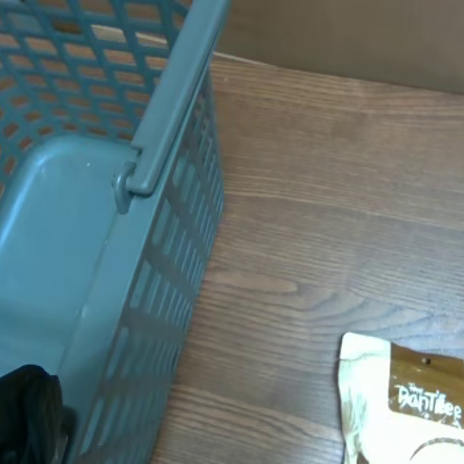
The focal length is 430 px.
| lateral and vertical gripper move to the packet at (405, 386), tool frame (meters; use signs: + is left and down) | -0.126, 0.203 |
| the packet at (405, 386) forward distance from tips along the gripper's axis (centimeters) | 20.5 |
